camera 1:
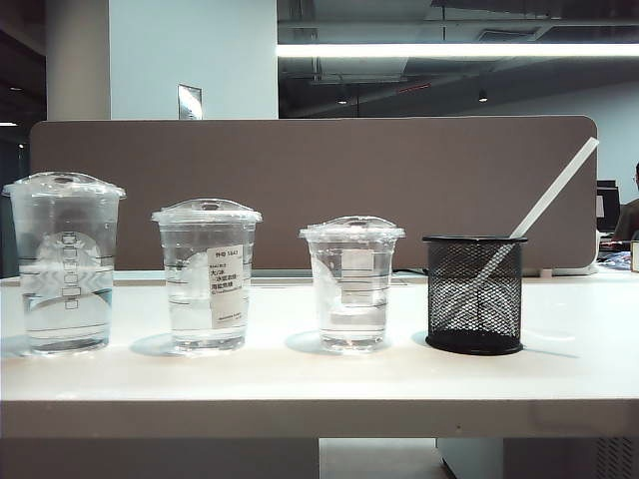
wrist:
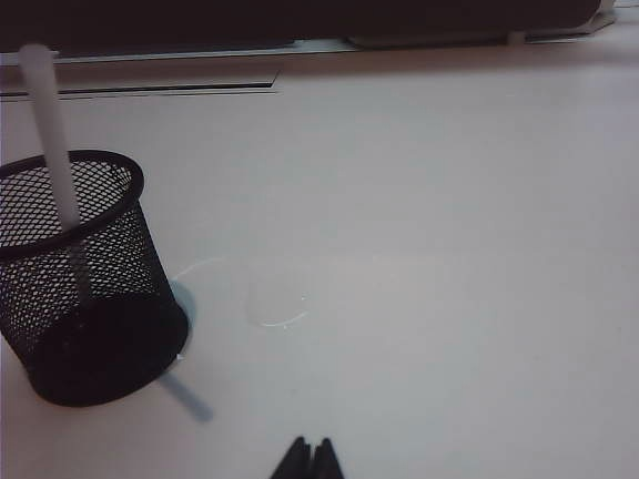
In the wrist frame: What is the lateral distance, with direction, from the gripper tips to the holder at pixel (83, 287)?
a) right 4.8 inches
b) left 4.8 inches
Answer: b
